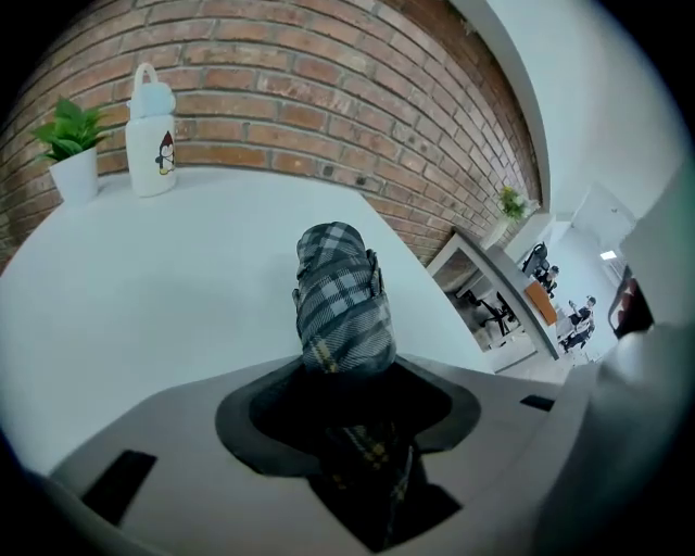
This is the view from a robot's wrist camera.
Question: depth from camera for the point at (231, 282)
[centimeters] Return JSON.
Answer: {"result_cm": 14.8}

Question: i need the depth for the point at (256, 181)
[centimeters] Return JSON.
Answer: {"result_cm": 32.0}

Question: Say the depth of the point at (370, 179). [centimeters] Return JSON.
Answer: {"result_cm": 48.7}

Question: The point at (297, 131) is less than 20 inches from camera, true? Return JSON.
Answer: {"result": true}

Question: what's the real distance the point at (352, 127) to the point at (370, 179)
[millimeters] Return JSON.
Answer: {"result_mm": 173}

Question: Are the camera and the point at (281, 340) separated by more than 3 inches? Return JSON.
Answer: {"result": true}

